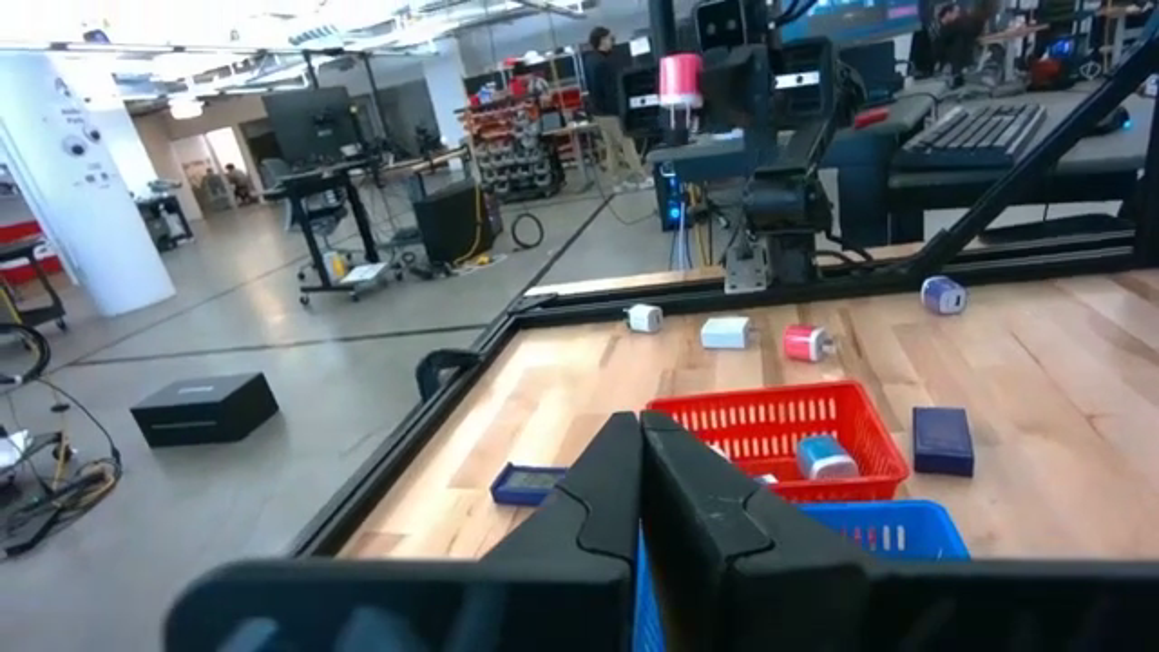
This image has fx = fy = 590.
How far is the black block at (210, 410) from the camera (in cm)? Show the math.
Actual span ≈ 62.1 cm
Edge pixels: (135, 417), (276, 404)
Apparent span = √((276 − 135)² + (417 − 404)²) = 142 px
Depth = focal length × actual span / apparent span = 590 × 62.1 / 142 = 258.0 cm
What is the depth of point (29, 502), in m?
2.36
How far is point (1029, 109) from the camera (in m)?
1.04
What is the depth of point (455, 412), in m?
0.62
